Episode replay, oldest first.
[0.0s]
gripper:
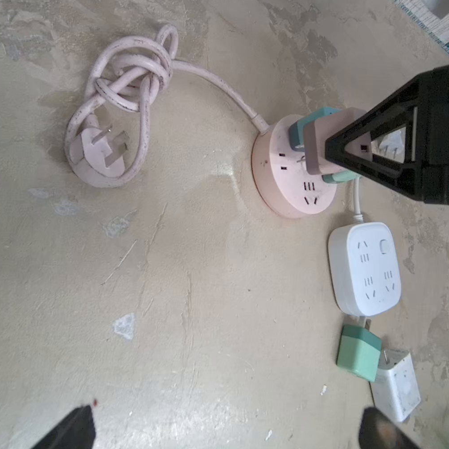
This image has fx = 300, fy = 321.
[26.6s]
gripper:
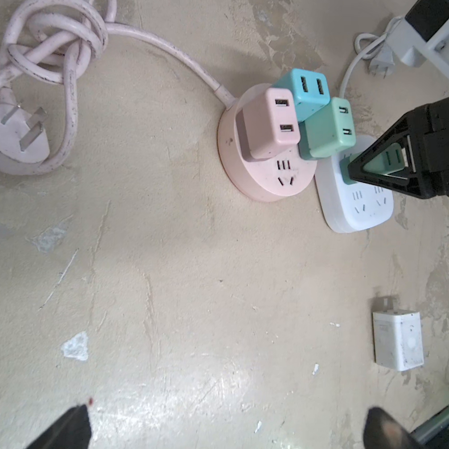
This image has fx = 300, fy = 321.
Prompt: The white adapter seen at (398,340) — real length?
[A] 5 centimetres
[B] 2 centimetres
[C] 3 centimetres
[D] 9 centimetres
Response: [D] 9 centimetres

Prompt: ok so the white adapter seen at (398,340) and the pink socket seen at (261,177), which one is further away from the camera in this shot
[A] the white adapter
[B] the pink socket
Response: [A] the white adapter

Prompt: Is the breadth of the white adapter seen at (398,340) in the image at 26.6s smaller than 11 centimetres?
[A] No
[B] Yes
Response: [B] Yes

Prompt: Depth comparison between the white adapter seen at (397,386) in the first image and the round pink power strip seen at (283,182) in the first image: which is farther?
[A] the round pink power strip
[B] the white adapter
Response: [B] the white adapter

